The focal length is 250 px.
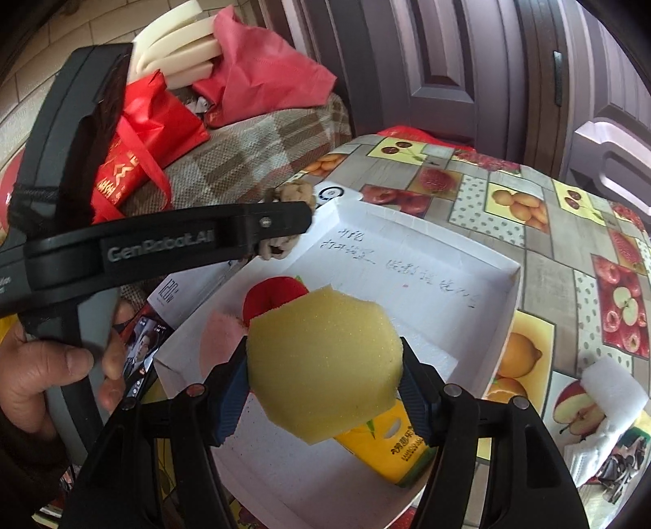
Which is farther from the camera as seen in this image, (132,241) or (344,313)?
(344,313)

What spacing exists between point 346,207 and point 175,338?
0.862 ft

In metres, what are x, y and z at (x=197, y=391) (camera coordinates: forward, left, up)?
(0.071, 0.043, -0.040)

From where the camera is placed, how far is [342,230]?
0.335 metres

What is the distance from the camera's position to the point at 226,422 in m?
0.067

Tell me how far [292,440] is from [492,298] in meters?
0.235

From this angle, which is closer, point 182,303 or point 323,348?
point 323,348

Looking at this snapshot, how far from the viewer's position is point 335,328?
97 mm

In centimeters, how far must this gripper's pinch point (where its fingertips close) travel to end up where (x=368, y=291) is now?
14.0

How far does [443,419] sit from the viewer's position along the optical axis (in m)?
0.063

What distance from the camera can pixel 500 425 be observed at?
5.5 centimetres

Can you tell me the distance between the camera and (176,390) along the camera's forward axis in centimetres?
19.6

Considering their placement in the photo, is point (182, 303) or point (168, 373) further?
point (182, 303)

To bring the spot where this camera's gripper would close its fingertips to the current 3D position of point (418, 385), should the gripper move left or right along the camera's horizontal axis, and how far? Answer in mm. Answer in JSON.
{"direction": "right", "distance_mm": 32}

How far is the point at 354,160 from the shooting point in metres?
0.481

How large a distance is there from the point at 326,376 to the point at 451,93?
32.85 inches

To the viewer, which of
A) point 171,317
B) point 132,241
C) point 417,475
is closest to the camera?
point 132,241

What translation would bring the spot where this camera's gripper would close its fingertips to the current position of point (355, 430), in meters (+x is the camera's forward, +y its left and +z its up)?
(0.018, -0.021, -0.070)

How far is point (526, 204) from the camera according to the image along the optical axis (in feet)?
0.998

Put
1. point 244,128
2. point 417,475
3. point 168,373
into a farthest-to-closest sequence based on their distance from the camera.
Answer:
1. point 244,128
2. point 168,373
3. point 417,475

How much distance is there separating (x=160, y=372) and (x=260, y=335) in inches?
7.31

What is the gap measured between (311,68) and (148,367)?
666 millimetres

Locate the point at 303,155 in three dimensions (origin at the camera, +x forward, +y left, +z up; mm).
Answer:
(560, 47, 291)

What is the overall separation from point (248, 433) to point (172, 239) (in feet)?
0.636

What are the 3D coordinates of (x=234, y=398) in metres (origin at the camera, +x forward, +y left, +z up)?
(0.079, 0.032, -0.044)

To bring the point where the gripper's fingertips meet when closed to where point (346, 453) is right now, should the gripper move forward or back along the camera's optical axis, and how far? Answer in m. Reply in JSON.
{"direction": "forward", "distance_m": 0.028}

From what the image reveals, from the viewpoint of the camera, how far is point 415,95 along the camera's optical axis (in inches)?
24.17
